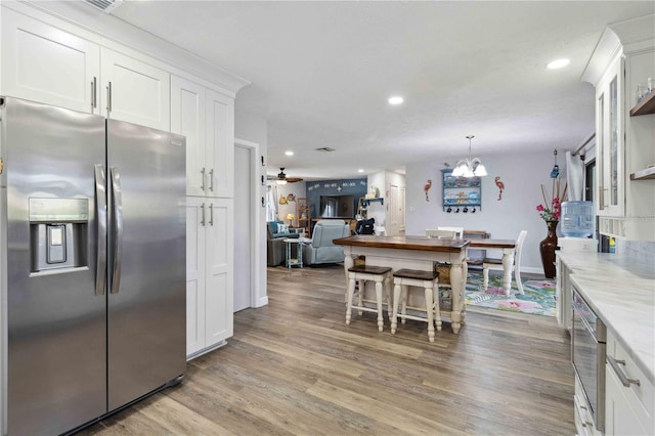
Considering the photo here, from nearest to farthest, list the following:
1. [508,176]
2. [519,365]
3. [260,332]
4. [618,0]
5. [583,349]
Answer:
[583,349] → [618,0] → [519,365] → [260,332] → [508,176]

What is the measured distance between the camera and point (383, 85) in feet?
9.91

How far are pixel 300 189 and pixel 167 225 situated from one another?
10649 millimetres

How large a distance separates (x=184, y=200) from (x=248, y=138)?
1.87 metres

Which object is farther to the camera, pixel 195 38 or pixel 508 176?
pixel 508 176

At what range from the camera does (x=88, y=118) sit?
69.7 inches

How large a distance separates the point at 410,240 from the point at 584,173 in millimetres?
3856

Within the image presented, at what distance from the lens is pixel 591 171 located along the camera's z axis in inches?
211

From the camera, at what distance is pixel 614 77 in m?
2.16

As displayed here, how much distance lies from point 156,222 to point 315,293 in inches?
123

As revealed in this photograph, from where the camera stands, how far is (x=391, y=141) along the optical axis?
5.47 meters

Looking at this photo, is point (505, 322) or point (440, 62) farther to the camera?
point (505, 322)

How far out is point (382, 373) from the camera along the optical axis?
2447 mm

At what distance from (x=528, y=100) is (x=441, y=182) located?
400 cm

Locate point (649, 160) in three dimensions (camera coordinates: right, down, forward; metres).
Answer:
(1.91, -0.34, 1.92)

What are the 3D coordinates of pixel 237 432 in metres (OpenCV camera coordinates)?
(-0.50, 1.19, 1.80)

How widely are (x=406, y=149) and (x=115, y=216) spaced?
17.3 ft

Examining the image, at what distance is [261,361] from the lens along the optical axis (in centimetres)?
263

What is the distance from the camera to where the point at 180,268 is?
2.26m

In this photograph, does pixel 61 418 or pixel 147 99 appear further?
pixel 147 99

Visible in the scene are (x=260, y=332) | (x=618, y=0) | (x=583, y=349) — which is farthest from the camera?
(x=260, y=332)

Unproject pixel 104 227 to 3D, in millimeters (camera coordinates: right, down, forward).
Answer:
(-1236, 54, 1797)

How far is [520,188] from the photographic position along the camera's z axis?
6.57 m
